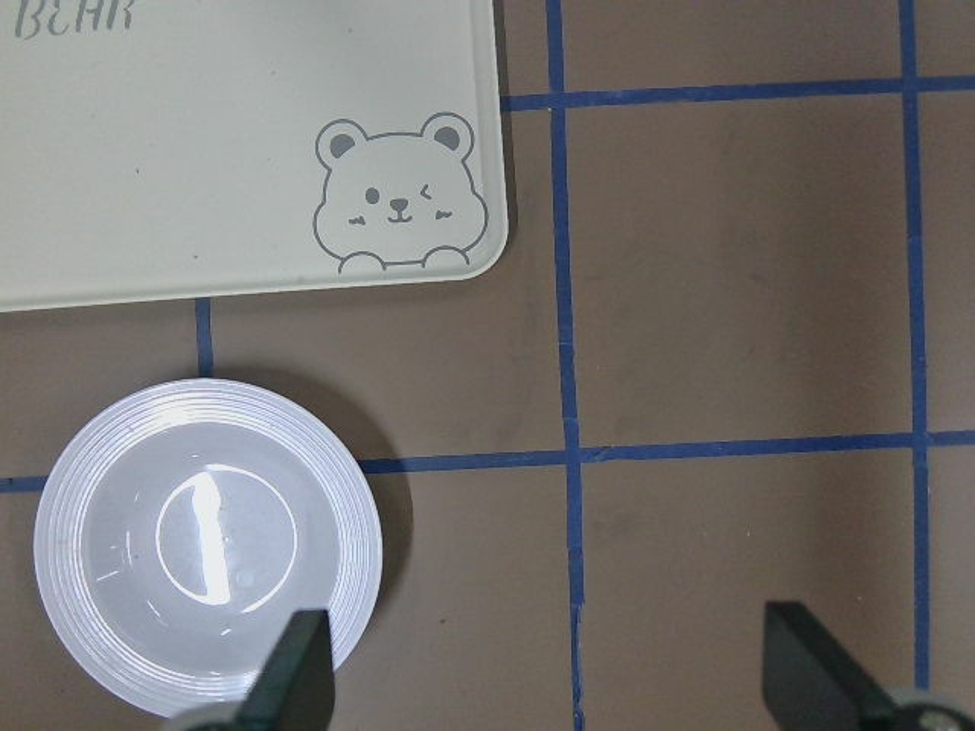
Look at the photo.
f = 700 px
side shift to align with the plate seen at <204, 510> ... left: 20.6 cm
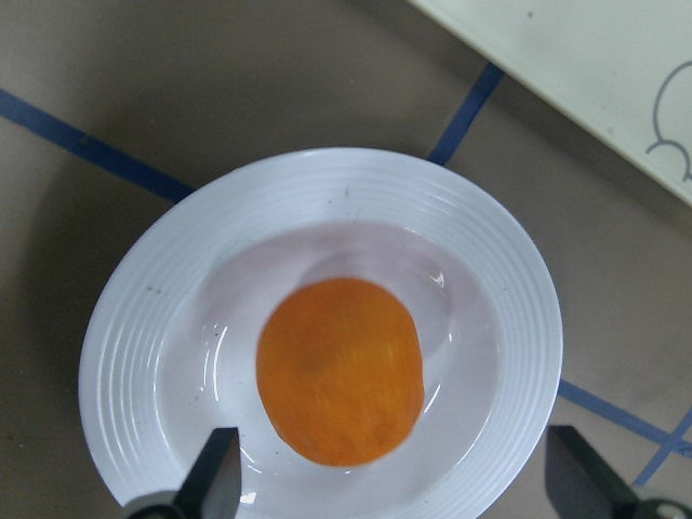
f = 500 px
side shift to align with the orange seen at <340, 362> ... left: 1.7 cm
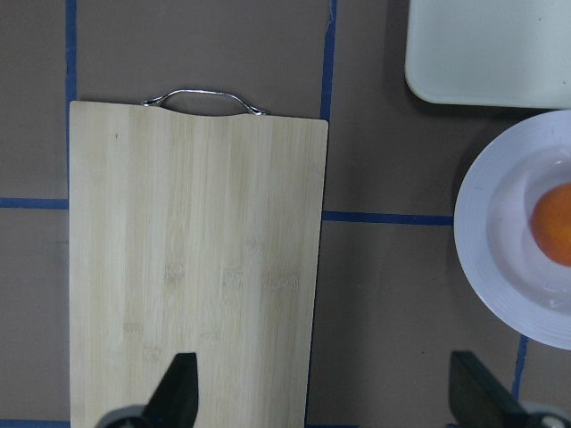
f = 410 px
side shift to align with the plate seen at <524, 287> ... right: 23.7 cm
